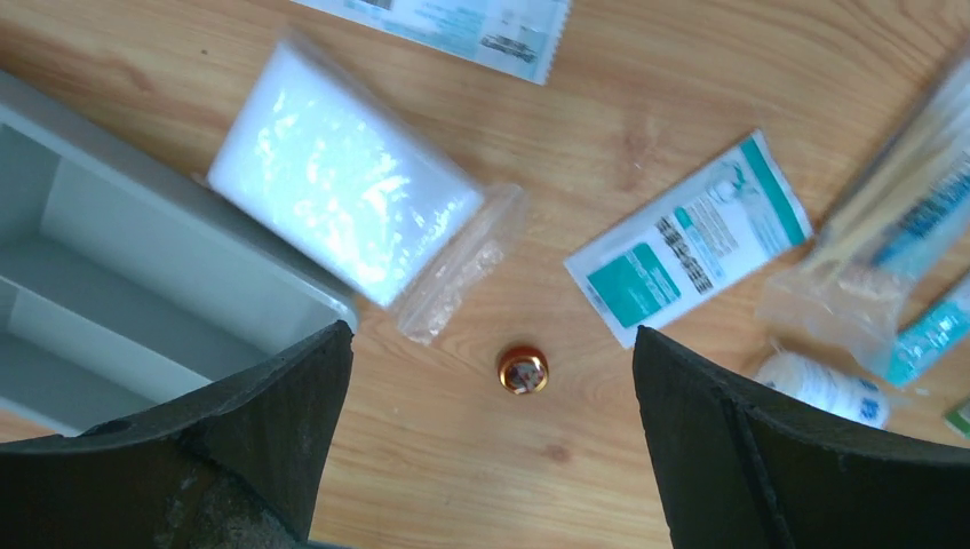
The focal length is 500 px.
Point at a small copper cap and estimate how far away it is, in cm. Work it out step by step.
Location: (523, 366)
Edge pixels: (498, 370), (548, 370)
Span in pixels = 548 - 498 = 50 px
Physical span ≈ 2.6 cm
Depth = focal length · physical span / span in pixels = 500 · 2.6 / 50 = 26.0 cm
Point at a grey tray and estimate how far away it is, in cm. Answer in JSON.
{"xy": [156, 292], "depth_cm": 24.1}
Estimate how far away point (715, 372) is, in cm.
10.6
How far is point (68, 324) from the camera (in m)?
0.249
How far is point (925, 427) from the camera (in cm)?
27.1
